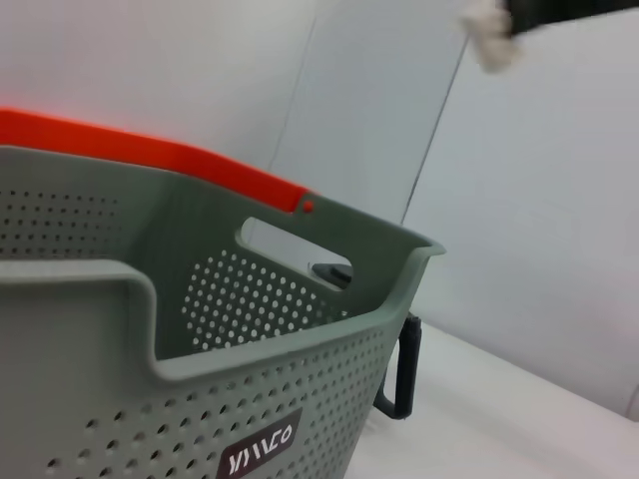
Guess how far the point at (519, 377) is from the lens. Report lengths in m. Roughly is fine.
Roughly 0.83 m from the viewpoint.
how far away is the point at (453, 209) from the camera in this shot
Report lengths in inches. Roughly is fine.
Looks like 37 in.
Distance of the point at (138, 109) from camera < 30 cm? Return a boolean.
false
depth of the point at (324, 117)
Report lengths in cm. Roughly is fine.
Maybe 68 cm.
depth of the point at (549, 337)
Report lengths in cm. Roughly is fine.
Roughly 87 cm from the viewpoint.
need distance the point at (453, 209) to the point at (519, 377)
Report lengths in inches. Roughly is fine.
About 10 in apart.
